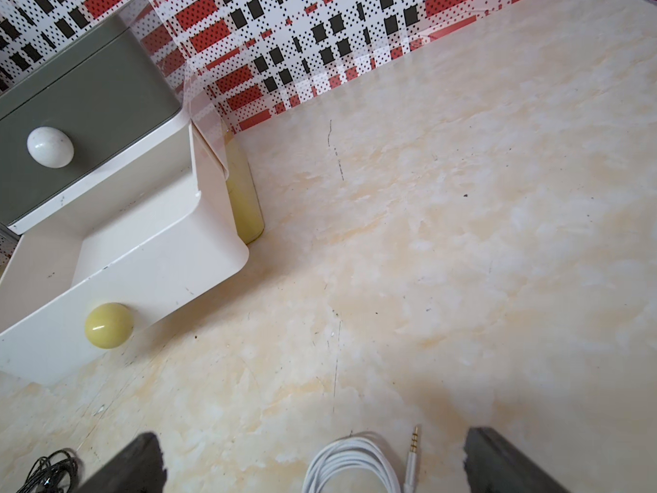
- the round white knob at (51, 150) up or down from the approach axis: up
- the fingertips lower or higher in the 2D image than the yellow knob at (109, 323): lower
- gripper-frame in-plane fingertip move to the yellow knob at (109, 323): left 13.6 cm, down 3.6 cm
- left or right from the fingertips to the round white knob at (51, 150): left
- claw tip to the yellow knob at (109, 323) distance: 18.1 cm
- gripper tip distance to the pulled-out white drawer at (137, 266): 17.5 cm
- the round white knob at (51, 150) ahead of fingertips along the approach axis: 19.8 cm
